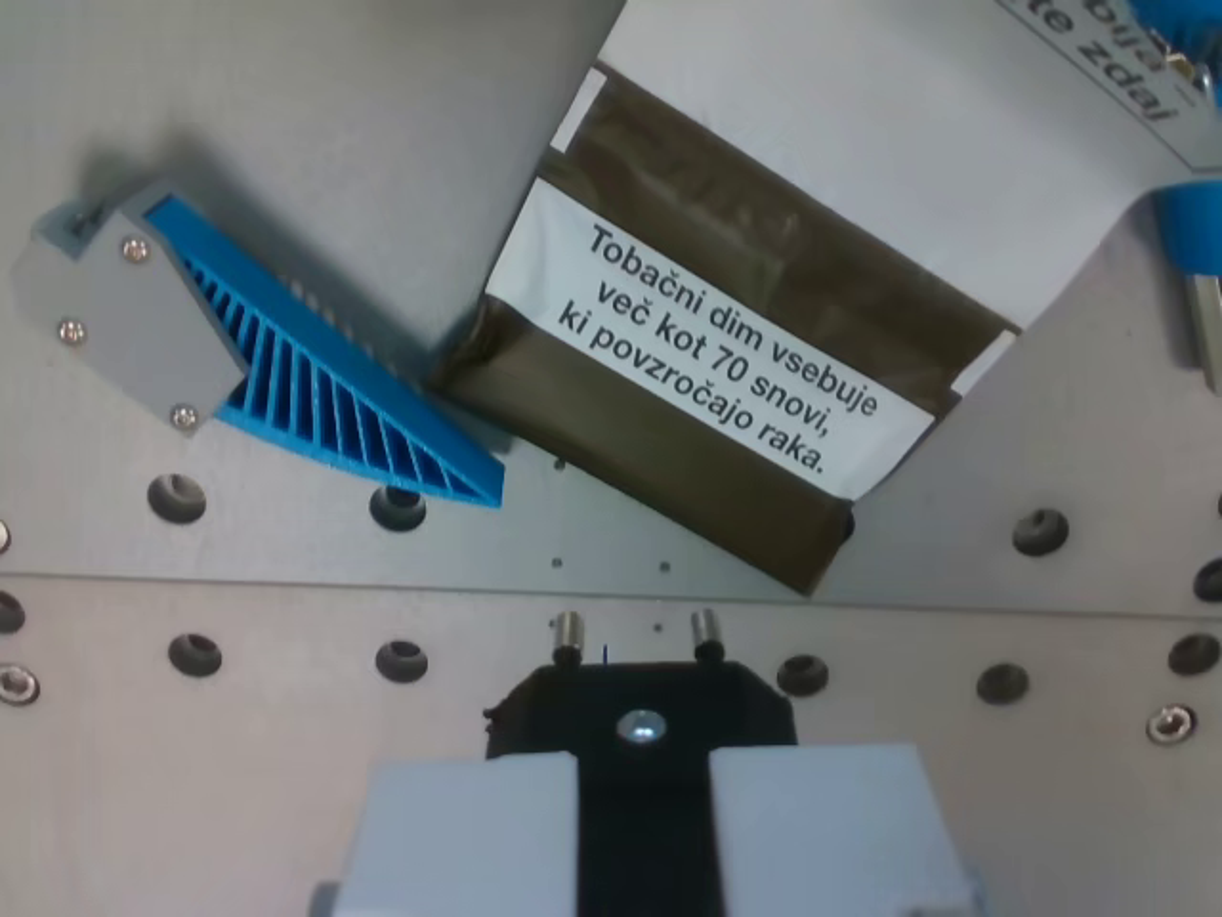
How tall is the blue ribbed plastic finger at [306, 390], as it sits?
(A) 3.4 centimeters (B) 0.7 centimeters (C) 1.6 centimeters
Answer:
A
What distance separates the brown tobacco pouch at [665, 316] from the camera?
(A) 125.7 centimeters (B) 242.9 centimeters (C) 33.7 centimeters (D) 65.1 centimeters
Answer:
C
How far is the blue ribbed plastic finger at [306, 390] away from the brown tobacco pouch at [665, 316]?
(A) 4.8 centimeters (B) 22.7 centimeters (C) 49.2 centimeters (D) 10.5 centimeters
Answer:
D
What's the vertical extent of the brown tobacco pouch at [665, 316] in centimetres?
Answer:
1.6 centimeters.
